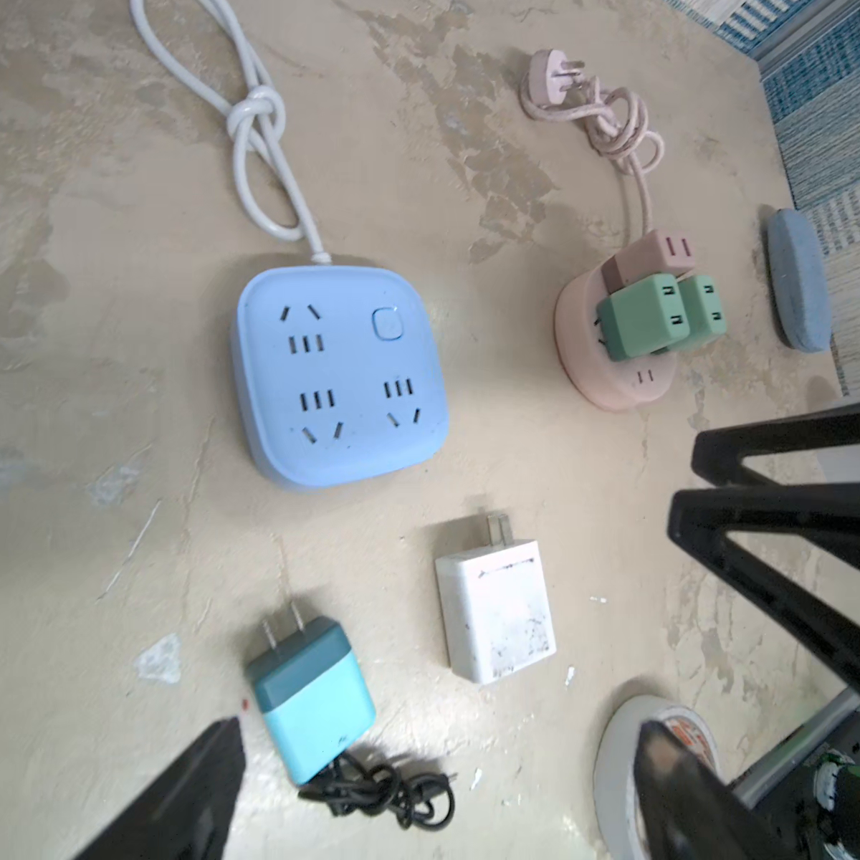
**Question:** Cutting the photo along a vertical line between the teal plug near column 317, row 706 and the round pink power strip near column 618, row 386, which half, left or right, would the teal plug end up in?
**Answer:** left

**Question:** If the round pink power strip and the teal plug swapped places, which one would move leftward in the picture, the teal plug or the round pink power strip?
**Answer:** the round pink power strip

**Question:** Would the teal plug need a longer hook than the round pink power strip to pull it in to the camera?
**Answer:** no

**Question:** If a portrait-mode effect kept the foreground crisp and blurred the background, which of the round pink power strip or the teal plug would end up blurrier?
**Answer:** the round pink power strip

**Question:** Compared with the teal plug, does the round pink power strip have more room between it and the photo's bottom edge?
**Answer:** yes

